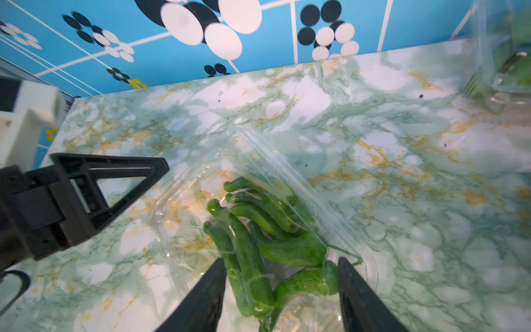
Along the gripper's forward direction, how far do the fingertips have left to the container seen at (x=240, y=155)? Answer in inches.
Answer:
The container seen at (x=240, y=155) is 6.4 inches ahead.
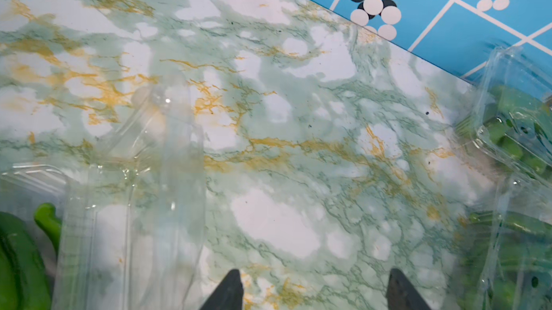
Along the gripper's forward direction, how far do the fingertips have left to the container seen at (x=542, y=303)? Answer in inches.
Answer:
The container seen at (x=542, y=303) is 3.2 inches ahead.
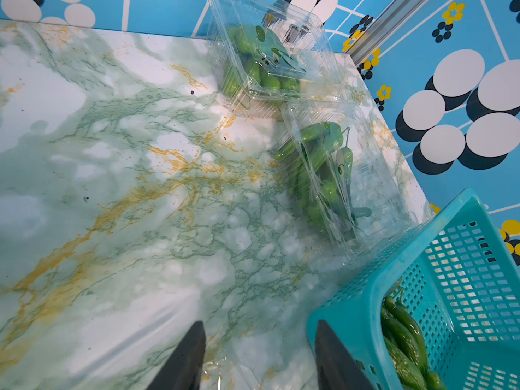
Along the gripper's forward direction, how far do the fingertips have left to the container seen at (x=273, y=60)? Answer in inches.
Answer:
The container seen at (x=273, y=60) is 10.0 inches ahead.
